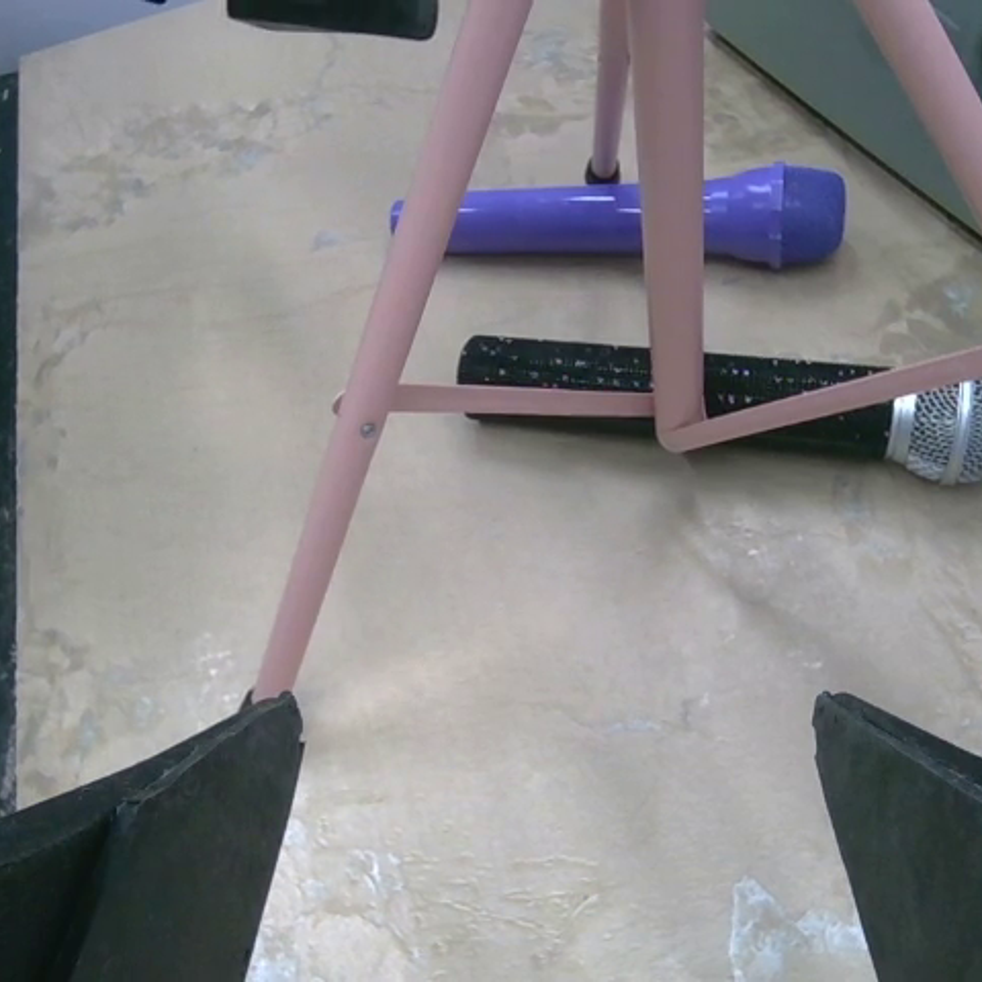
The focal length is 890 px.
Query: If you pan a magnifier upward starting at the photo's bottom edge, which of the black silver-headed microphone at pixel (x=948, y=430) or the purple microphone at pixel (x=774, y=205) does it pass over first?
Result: the black silver-headed microphone
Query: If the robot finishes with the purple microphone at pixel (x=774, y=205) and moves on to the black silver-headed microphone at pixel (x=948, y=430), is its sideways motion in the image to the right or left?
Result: right
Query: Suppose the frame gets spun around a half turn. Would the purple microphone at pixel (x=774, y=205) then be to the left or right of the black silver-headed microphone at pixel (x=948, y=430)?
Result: right
